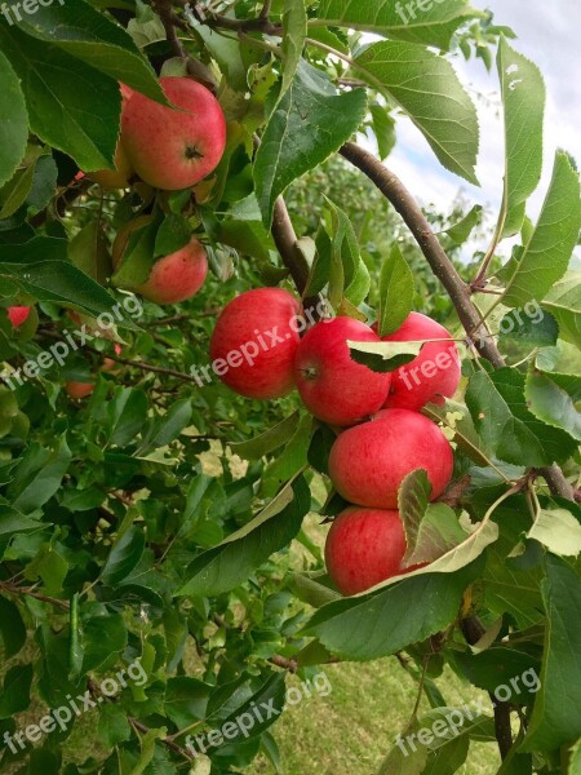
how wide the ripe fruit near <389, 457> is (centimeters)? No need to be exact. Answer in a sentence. For the ripe fruit near <389, 457>, the width is 7 cm.
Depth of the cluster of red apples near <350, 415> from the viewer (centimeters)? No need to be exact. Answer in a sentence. The depth of the cluster of red apples near <350, 415> is 67 cm.
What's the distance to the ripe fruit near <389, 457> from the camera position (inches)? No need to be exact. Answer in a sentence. The z-distance from the camera to the ripe fruit near <389, 457> is 25 in.
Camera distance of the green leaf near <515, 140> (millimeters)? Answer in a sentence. The range from the camera to the green leaf near <515, 140> is 635 mm.
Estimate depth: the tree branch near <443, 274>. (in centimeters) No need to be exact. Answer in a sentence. Measured from the camera, the tree branch near <443, 274> is 67 cm away.
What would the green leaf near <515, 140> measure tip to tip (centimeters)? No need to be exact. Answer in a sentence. The maximum extent of the green leaf near <515, 140> is roughly 10 cm.
